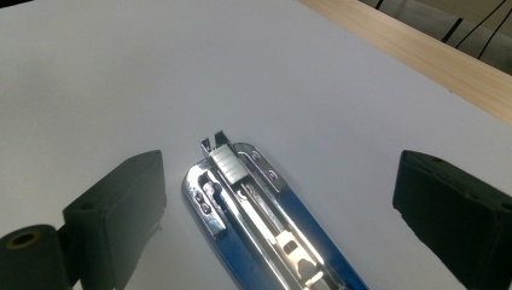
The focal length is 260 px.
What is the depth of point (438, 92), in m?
0.225
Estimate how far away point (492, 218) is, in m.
0.061
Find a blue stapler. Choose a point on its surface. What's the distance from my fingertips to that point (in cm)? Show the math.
Where the fingertips would meet: pixel (276, 160), depth ~ 11.2 cm
Blue stapler: pixel (279, 254), depth ~ 12.2 cm
Forward = object depth - fingertip depth = 12.2 - 11.2 = 1.0 cm
Right of the fingertips ~ 0.2 cm
Down from the fingertips ~ 4.5 cm
Straight-line distance = sqrt(forward**2 + right**2 + down**2) = sqrt(1.0**2 + 0.2**2 + 4.5**2) = 4.6 cm
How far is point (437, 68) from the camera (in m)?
0.278
